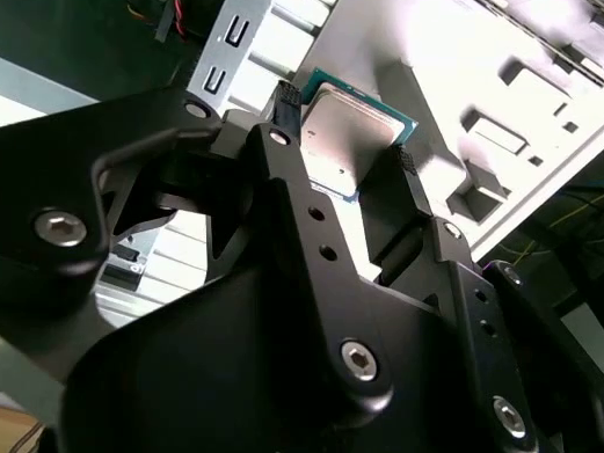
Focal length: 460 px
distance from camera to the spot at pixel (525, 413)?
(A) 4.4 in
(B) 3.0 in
(B)
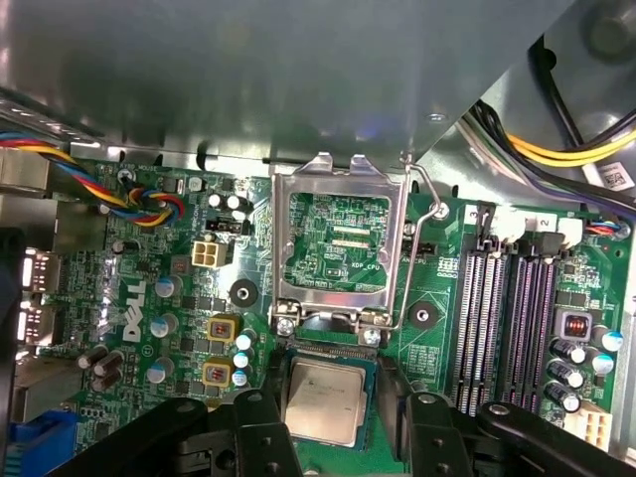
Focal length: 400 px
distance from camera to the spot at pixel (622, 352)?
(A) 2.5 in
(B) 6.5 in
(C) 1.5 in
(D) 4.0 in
(B)
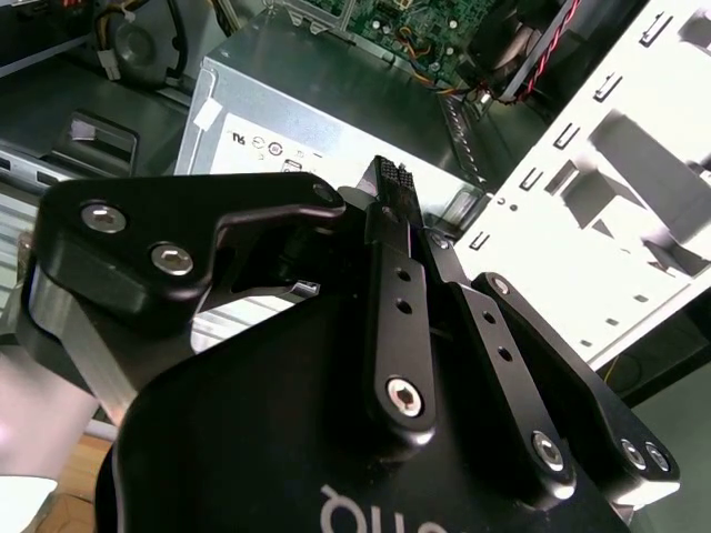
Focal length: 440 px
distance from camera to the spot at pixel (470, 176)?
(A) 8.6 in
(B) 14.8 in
(A)
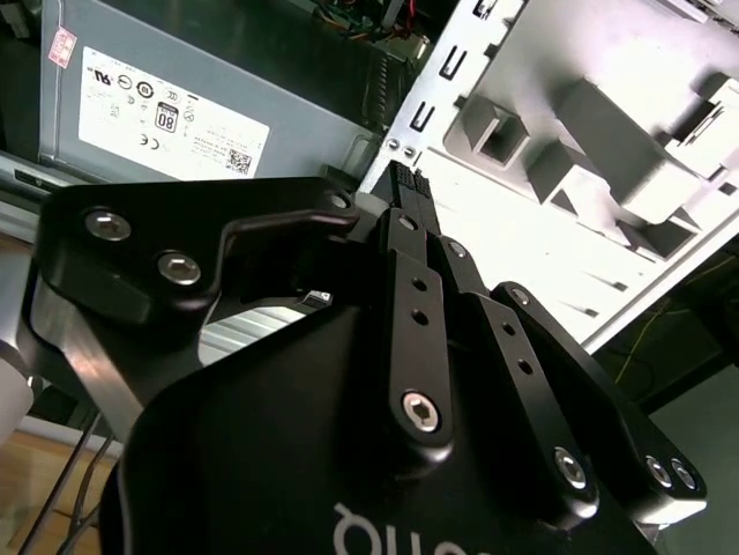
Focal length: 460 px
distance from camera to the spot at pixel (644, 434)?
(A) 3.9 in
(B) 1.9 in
(A)
